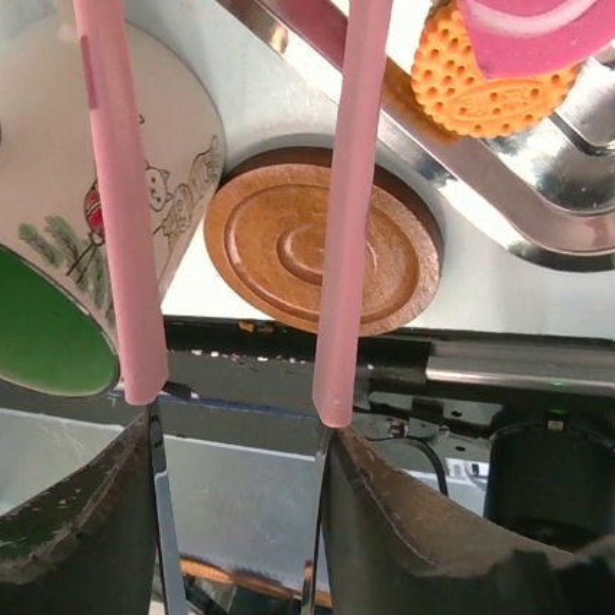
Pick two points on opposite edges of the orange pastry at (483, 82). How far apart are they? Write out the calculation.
Real span ≈ 4.6 cm
Edges: (419, 50), (548, 114)
Span in the image = √((548 − 419)² + (114 − 50)²) = 144 px
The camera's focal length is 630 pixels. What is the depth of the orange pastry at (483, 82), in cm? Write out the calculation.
Distance from the camera = focal length × real span ÷ span in the image = 630 × 4.6 ÷ 144 = 20.1 cm
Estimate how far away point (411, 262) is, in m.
0.268
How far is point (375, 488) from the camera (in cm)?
9.6
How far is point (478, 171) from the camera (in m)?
0.225
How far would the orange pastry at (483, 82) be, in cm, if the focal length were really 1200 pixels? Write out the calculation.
Distance from the camera = focal length × real span ÷ span in the image = 1200 × 4.6 ÷ 144 = 38.3 cm
